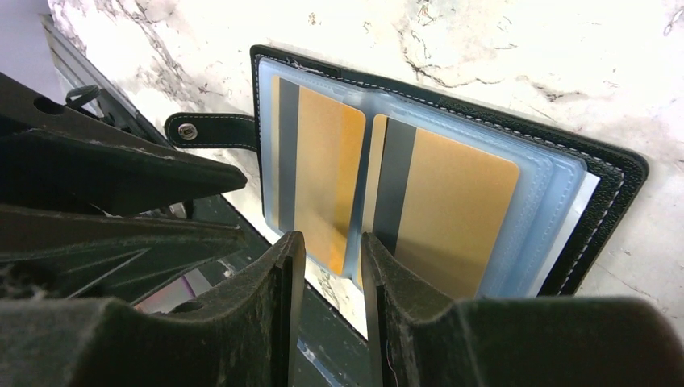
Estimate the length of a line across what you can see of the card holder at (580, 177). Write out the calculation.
Physical size ~ 14.6 cm
Edges: (258, 148), (603, 244)
Apparent size = sqrt((603 - 258)**2 + (244 - 148)**2) = 358 px
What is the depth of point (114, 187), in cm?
15.7
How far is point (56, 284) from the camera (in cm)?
13.3
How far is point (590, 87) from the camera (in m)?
0.09
